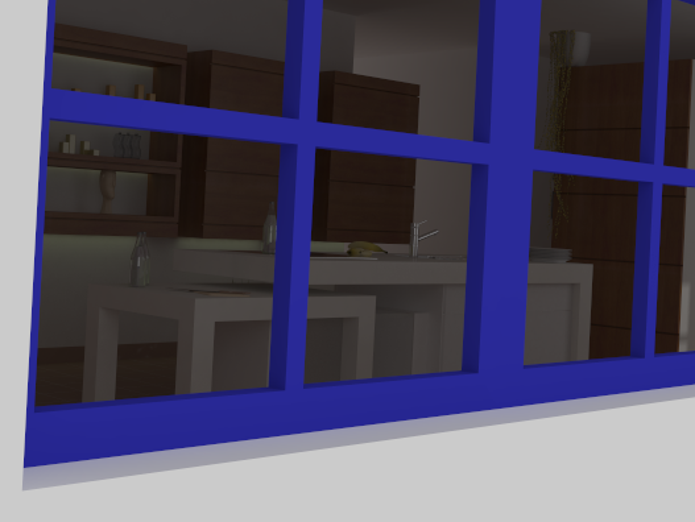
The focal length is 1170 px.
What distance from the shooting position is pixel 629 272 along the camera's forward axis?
7103 millimetres

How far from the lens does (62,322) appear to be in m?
7.10

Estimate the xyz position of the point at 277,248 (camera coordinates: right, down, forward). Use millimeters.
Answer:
(-88, -16, 1470)

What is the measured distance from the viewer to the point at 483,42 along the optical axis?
173 cm

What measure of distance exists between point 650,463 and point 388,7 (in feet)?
22.1

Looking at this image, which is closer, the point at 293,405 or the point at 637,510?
the point at 293,405

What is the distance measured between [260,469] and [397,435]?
0.24m

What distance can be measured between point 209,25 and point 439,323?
10.6 ft

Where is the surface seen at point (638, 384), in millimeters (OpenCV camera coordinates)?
(502, 212, 2058)

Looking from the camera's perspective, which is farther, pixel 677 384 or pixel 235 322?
pixel 235 322

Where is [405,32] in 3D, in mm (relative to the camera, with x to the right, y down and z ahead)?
(469, -1852, 9417)

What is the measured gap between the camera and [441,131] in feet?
34.0

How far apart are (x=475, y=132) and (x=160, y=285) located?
3.49 meters

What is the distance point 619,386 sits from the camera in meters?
2.01

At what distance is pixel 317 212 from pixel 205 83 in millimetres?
1351

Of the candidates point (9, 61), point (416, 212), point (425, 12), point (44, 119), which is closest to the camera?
point (9, 61)

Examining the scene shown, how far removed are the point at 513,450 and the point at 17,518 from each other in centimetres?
78

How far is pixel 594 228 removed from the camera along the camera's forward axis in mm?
7275

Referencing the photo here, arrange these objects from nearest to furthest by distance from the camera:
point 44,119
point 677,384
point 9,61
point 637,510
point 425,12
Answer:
point 9,61 < point 44,119 < point 637,510 < point 677,384 < point 425,12

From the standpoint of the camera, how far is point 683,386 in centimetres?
215

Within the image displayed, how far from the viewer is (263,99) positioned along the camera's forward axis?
7.65m

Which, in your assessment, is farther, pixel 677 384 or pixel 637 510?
pixel 677 384

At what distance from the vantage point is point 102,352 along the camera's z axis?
4.90 m
